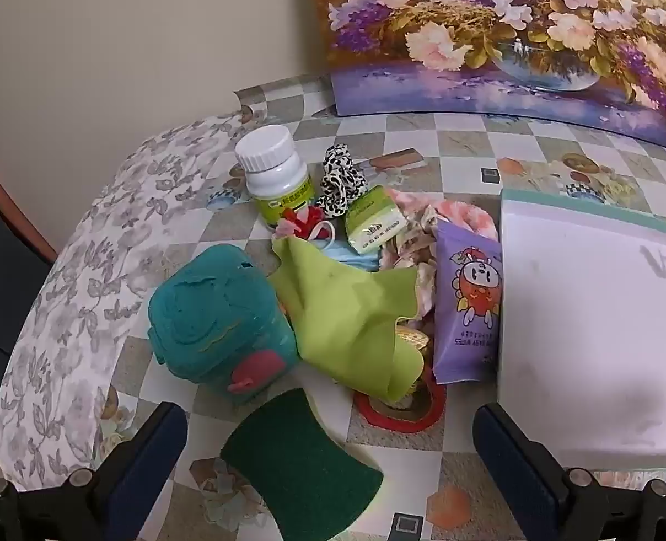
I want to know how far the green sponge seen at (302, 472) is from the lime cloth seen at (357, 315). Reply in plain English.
Straight-line distance, the green sponge seen at (302, 472) to the lime cloth seen at (357, 315): 11.4cm.
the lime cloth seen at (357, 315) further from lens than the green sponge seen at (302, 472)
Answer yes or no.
yes
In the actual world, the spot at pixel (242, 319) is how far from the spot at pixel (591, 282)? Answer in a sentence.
The spot at pixel (242, 319) and the spot at pixel (591, 282) are 28.0cm apart.
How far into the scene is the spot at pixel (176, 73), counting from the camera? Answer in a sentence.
The spot at pixel (176, 73) is at a depth of 53.9cm.
